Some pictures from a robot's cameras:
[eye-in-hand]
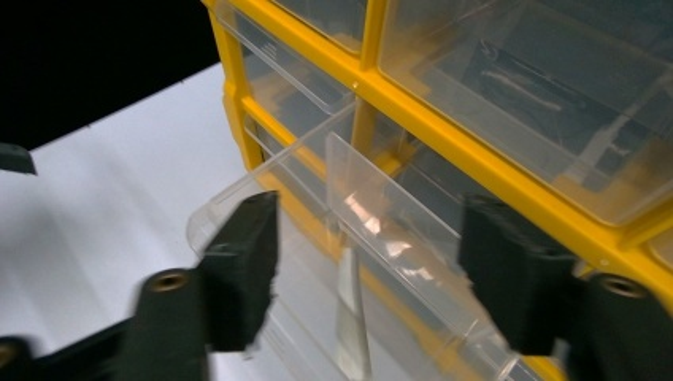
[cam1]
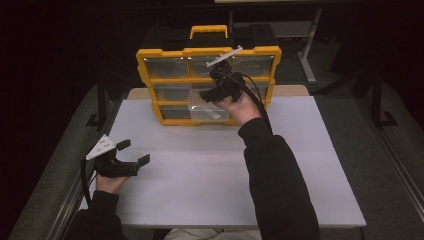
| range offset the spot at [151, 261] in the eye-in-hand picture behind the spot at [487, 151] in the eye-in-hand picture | 0.193 metres |
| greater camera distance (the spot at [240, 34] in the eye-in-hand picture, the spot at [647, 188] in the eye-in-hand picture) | the spot at [240, 34] in the eye-in-hand picture |
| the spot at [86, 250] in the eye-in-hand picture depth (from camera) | 0.334 metres |
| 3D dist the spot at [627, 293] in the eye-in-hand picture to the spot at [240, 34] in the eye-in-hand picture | 0.217 metres |
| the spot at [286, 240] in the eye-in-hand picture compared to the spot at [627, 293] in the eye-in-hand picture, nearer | the spot at [627, 293] in the eye-in-hand picture |
